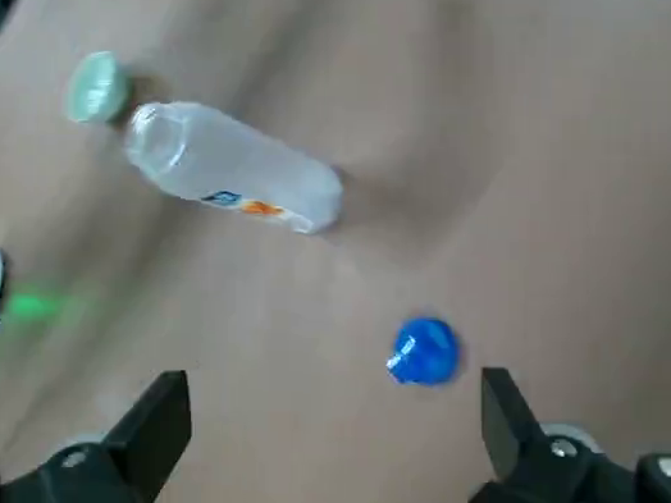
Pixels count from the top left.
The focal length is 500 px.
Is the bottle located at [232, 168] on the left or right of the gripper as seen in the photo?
left
